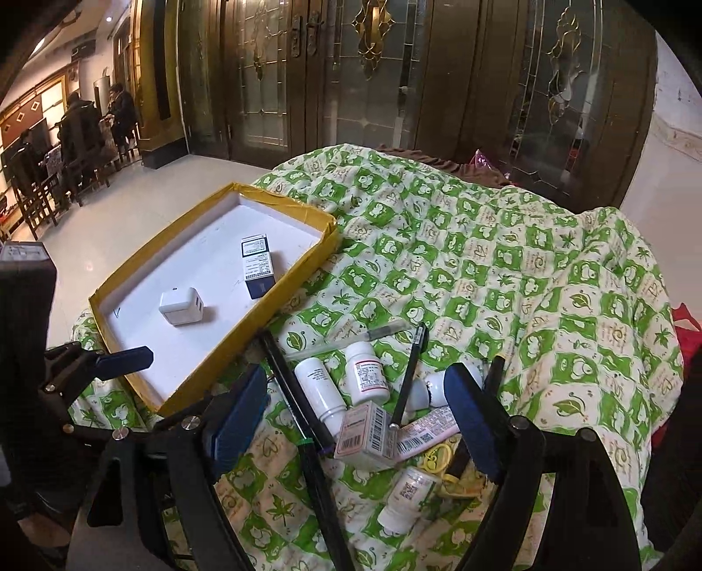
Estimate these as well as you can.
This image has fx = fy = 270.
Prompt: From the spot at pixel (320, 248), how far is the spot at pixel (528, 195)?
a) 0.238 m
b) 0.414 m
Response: b

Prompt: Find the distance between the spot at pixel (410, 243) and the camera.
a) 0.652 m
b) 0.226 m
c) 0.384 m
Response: c

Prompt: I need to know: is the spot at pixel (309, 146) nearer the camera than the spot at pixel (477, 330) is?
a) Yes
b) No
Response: b

